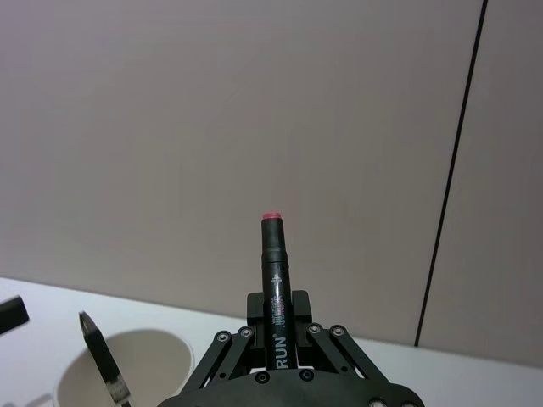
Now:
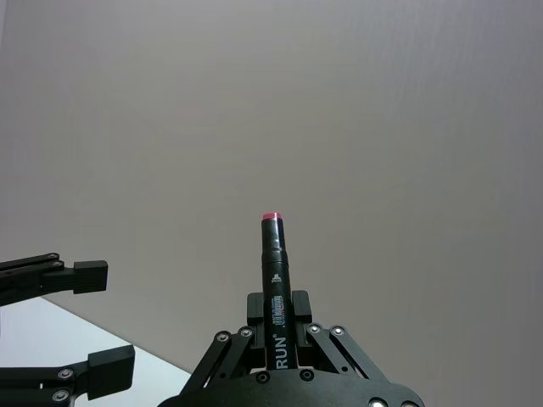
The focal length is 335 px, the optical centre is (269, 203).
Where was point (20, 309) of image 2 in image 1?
out of view
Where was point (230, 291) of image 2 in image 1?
[126, 225]
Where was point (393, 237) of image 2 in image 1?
[243, 158]
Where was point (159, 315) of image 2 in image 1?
[72, 258]
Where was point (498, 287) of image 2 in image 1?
[320, 183]
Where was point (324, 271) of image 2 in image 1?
[197, 194]
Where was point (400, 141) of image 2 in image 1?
[234, 74]
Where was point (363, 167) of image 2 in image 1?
[208, 101]
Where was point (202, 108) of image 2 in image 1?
[46, 59]
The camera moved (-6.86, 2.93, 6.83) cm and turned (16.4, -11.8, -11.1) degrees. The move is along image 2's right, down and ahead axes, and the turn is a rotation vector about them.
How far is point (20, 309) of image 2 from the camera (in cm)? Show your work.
Match in image 1: out of view, so can't triangulate
Depth by eye ≈ 47.8 cm
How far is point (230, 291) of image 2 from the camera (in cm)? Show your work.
Match in image 1: (126, 225)
Lens distortion: small
Without the rotation = (126, 225) rotated by (-16.4, 11.8, 11.1) degrees = (186, 299)
Shift in x = 186 − 230 = -44 px
Pixels from centre = 186 − 269 = -83 px
Depth = (focal length × move right − pixels from centre × move ahead) / shift = (335 × (-6.86) − (-83) × 6.83) / (-44) = (-2298.1 − (-566.89)) / (-44) = -1731.21 / (-44) = 39.3 cm
